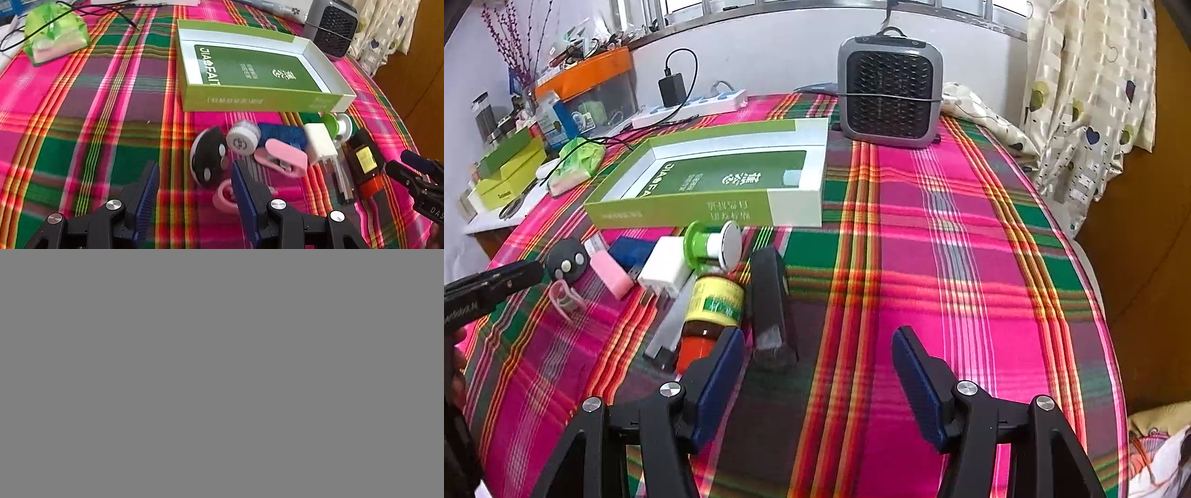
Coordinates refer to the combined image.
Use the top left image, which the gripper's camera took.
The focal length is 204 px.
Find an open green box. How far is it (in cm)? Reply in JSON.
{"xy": [258, 68], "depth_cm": 27.0}
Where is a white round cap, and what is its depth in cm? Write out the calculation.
Location: (242, 141)
Opposite edges: (235, 152), (251, 122)
Apparent span = sqrt((251 - 235)^2 + (152 - 122)^2) = 34 px
Physical span: about 2.9 cm
Depth = focal length * physical span / apparent span = 204 * 2.9 / 34 = 17.4 cm
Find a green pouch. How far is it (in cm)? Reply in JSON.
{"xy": [54, 37], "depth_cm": 20.7}
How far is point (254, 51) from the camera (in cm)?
30.2
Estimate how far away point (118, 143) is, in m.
0.165
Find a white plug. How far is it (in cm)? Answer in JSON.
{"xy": [320, 143], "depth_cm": 17.1}
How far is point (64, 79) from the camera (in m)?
0.209
